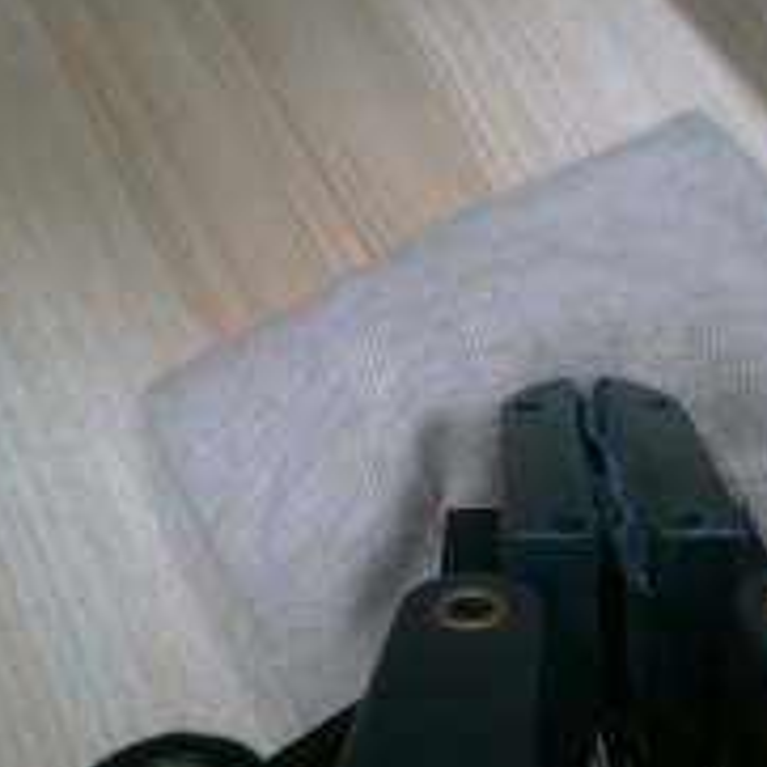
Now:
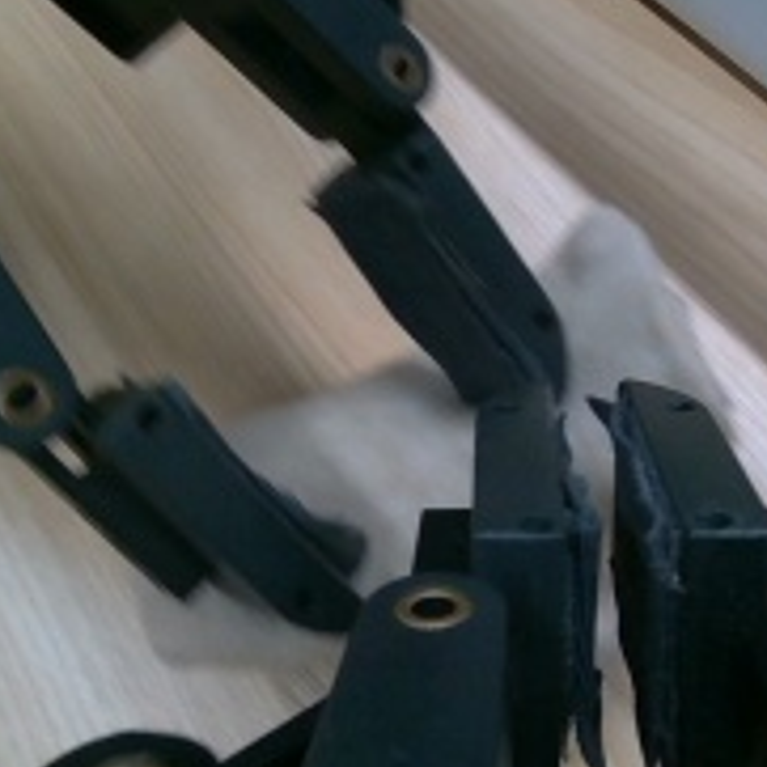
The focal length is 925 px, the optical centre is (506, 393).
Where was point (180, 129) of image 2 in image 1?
[286, 22]
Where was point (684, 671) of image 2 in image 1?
on the gripper
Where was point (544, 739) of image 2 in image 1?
on the gripper
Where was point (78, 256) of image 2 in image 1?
[152, 181]
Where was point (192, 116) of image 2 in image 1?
[303, 7]
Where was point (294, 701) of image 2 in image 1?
out of view
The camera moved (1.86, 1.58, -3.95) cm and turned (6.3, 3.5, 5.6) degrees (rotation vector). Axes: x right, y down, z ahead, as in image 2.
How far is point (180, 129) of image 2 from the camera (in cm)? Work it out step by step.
In image 1: (286, 22)
Lens distortion: small
Without the rotation = (286, 22) rotated by (-6.3, -3.5, -5.6) degrees = (205, 155)
Disparity in y = 155 − 129 = 26 px
Pixels from centre = 155 − 393 = -238 px
Depth = (focal length × move down − pixels from centre × move ahead) / disparity = (925 × 1.58 − (-238) × (-3.95)) / 26 = (1461.5 − 940.1) / 26 = 521.4 / 26 = 20.1 cm
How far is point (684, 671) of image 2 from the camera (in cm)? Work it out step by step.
In image 1: it moves with the camera, so can't triangulate
Estimated depth ≈ 6.8 cm
